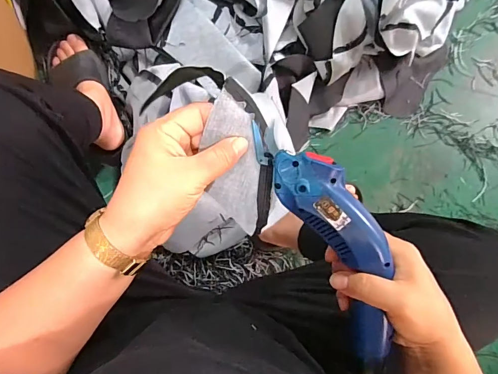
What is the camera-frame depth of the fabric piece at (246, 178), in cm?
29.9
